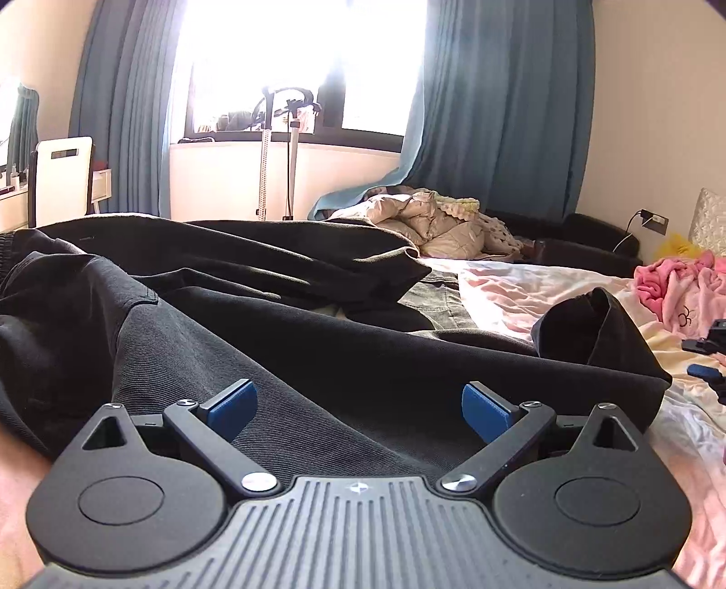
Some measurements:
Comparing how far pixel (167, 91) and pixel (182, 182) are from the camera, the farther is pixel (182, 182).
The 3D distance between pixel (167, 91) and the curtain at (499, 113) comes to one hundred seventy-four centimetres.
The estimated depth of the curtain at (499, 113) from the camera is one hundred fifty centimetres.
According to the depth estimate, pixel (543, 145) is one hundred sixty-three centimetres from the camera.
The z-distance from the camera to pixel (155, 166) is one hundred forty-two centimetres.
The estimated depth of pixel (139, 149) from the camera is one hundred thirty-seven centimetres.
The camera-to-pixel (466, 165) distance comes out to one hundred sixty-three centimetres.
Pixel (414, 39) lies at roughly one hundred forty-eight centimetres from the camera.
